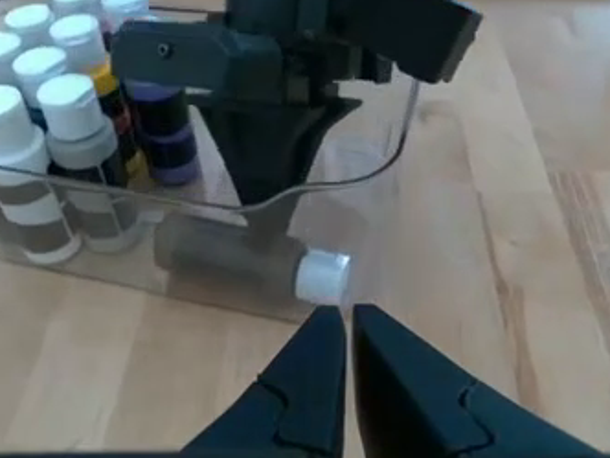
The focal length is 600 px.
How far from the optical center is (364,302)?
1.042ft

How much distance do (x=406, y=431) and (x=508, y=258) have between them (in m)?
0.283

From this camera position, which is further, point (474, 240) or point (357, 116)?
point (357, 116)

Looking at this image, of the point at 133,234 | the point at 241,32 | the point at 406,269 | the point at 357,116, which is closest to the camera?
the point at 241,32

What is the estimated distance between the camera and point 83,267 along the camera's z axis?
32.6cm

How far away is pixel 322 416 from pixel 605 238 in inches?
12.93

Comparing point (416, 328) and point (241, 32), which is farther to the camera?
point (416, 328)

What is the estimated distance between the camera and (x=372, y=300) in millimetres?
318

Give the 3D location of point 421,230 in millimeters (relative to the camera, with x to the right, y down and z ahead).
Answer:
(68, 1, 353)

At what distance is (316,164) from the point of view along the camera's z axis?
396 millimetres

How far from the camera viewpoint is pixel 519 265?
33.3cm

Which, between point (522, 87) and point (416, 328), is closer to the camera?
point (416, 328)

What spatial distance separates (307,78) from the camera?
24.8 cm

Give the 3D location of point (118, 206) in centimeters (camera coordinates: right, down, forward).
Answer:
(-8.9, -1.1, 28.0)

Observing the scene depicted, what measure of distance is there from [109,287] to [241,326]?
0.080 m

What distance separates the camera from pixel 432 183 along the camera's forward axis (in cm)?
38.2

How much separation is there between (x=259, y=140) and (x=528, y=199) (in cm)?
19.1

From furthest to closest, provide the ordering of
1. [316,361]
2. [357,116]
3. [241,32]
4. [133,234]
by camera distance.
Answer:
[357,116]
[133,234]
[241,32]
[316,361]

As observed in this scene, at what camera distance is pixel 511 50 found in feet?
1.622

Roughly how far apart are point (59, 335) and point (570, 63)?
425mm

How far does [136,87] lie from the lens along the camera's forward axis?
309mm

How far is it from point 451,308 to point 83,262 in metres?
0.200

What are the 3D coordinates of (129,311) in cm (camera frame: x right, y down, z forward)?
(-9.4, 4.4, 31.6)
